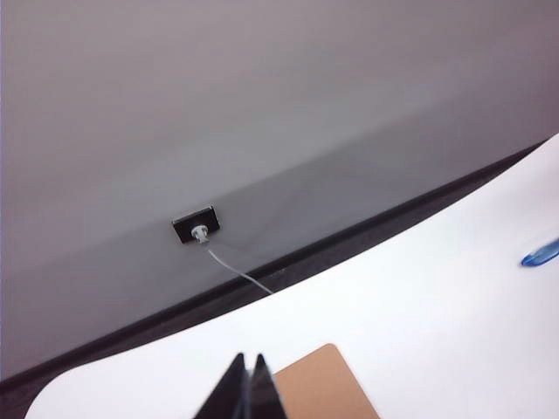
fingertip-to-pen lateral offset (millimeters): 274 to the right
the pen distance from lens (millimeters): 413
